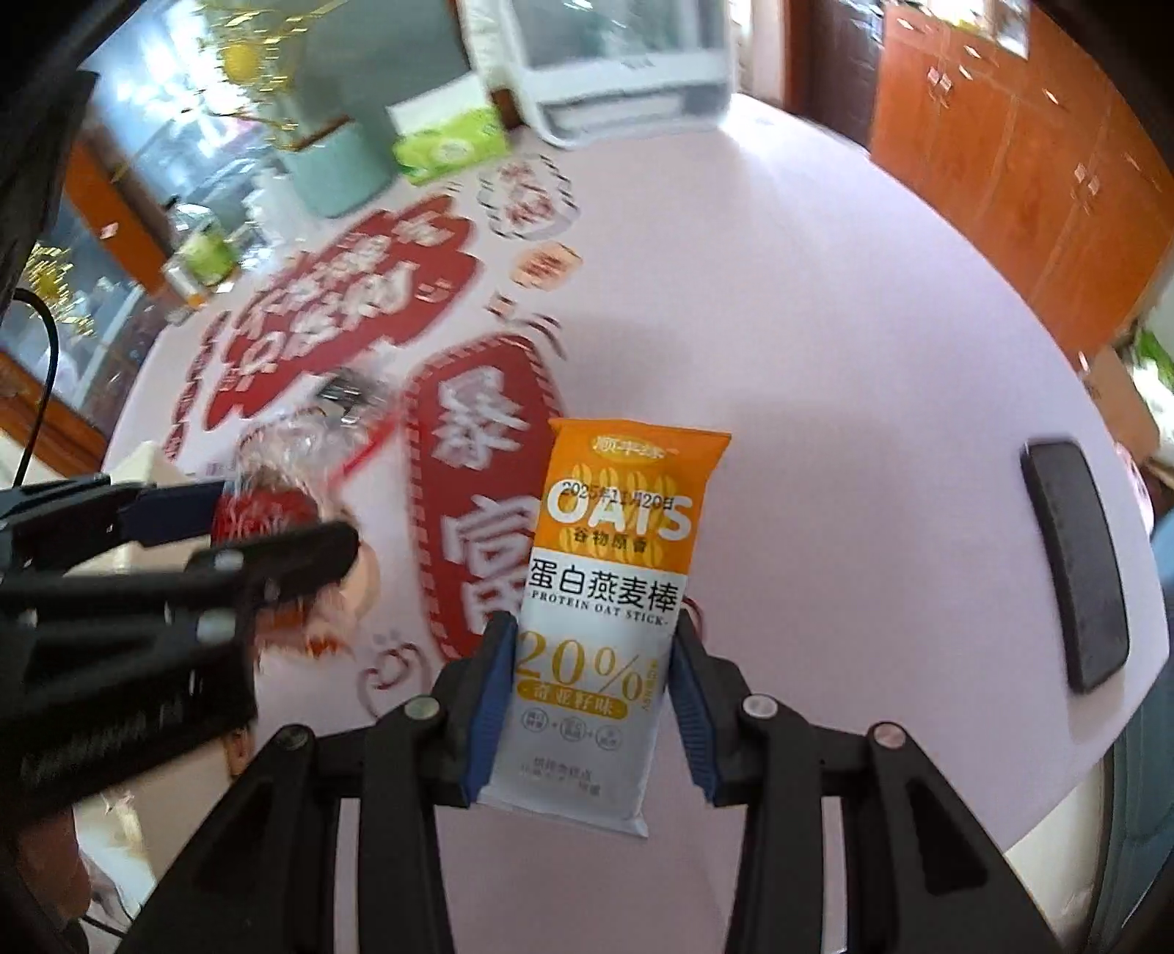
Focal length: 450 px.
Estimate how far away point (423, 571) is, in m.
0.217
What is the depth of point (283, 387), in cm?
30.8
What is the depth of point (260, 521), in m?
0.102
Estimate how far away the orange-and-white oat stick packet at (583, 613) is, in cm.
11.5
